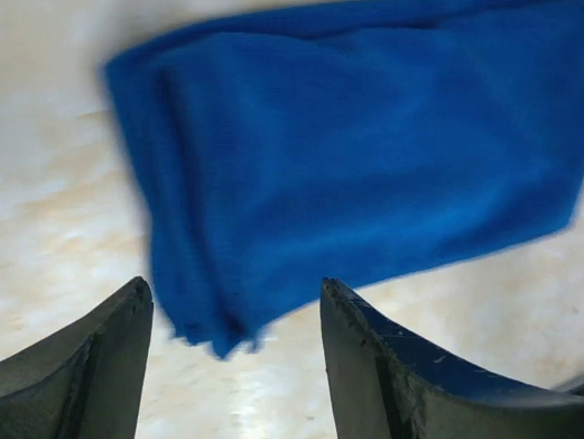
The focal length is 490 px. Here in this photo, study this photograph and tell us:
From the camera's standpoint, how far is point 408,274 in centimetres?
31.5

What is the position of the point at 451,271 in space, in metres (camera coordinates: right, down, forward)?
(0.107, 0.035, 0.343)

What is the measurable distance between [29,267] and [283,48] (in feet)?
0.493

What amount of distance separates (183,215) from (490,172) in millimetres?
200

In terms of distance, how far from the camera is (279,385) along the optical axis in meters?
0.302

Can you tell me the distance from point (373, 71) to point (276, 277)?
4.67 inches

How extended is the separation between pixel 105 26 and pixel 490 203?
0.251 m

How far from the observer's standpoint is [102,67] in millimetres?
190

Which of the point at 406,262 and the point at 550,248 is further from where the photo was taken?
the point at 550,248

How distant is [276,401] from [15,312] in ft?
0.556

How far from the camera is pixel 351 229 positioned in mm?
280

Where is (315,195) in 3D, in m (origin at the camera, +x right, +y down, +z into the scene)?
(0.012, -0.012, 0.260)

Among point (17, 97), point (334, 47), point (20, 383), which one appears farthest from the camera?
point (334, 47)

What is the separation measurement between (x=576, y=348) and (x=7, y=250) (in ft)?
1.577

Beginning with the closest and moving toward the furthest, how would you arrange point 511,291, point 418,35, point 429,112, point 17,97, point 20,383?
point 20,383 → point 17,97 → point 418,35 → point 429,112 → point 511,291

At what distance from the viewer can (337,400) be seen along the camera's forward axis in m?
0.128

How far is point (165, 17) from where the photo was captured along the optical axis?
0.195 metres

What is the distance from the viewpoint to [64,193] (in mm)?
199

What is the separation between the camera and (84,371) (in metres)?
0.080

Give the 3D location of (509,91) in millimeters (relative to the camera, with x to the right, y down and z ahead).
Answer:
(127, -75, 303)

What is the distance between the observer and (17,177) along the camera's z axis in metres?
0.187

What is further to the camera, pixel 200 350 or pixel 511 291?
pixel 511 291
